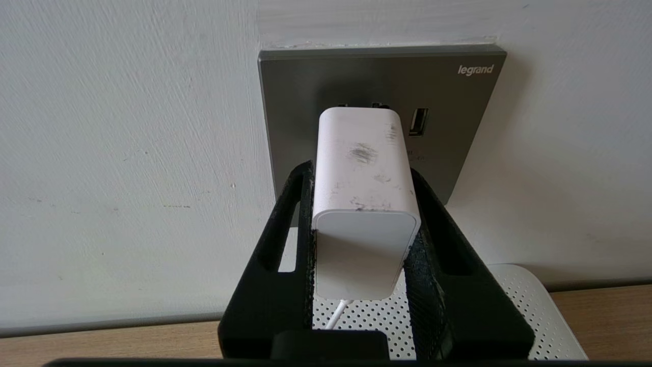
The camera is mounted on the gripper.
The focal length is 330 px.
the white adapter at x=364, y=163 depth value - 0.096 m.
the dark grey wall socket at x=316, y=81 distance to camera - 0.116 m.
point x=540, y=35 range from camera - 0.123 m.
